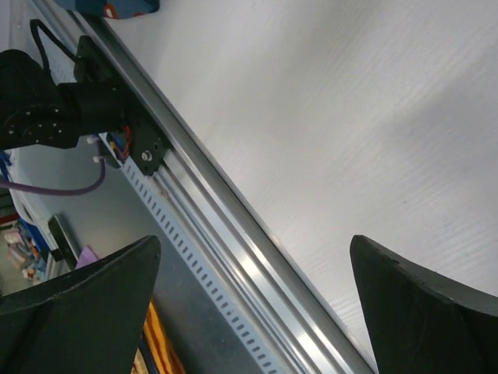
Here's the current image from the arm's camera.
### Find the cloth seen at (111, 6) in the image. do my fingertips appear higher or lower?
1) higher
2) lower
2

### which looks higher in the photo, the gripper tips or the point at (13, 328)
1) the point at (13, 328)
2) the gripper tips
2

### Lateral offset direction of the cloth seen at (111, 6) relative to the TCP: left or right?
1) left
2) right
1

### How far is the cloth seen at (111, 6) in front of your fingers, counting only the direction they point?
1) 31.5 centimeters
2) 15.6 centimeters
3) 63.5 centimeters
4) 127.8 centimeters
1

